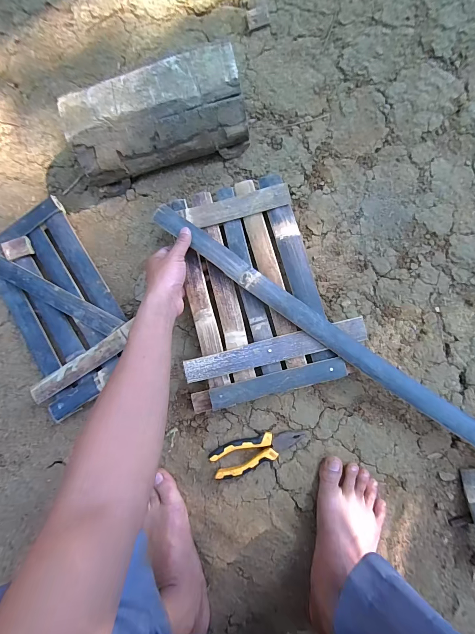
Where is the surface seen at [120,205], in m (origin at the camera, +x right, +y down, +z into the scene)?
(-0.221, -0.210, 0.569)

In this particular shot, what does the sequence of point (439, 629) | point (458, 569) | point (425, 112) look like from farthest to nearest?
point (425, 112) > point (458, 569) > point (439, 629)

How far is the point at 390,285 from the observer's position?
20.02 inches

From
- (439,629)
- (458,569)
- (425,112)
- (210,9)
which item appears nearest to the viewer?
(439,629)

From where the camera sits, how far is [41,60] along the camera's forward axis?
2.035 feet

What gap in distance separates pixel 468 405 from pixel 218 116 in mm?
600

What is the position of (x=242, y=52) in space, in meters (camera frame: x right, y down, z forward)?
(0.010, -0.510, 0.582)

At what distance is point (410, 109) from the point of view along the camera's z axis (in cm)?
52.6

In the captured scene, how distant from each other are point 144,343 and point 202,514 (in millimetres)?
326

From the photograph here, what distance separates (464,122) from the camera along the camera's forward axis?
520 millimetres

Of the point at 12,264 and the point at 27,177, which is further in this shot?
the point at 27,177

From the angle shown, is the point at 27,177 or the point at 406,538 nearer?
the point at 406,538

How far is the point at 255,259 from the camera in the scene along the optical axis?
1.631 feet

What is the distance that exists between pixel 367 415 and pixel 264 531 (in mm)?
252

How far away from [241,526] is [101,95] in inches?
28.10

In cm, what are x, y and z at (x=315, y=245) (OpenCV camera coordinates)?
(13.5, -12.5, 52.5)

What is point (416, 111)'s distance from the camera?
20.62 inches

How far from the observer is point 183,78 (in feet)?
1.496

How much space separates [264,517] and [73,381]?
0.391 meters

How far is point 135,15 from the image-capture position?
610 mm

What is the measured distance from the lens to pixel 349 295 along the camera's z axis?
1.673 ft

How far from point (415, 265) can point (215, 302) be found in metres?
0.341
